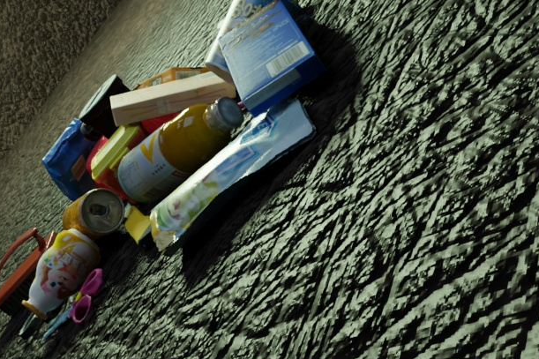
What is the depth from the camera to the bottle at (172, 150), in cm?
92.1
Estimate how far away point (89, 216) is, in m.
1.011
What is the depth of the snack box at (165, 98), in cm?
104.7
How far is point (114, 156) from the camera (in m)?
1.000
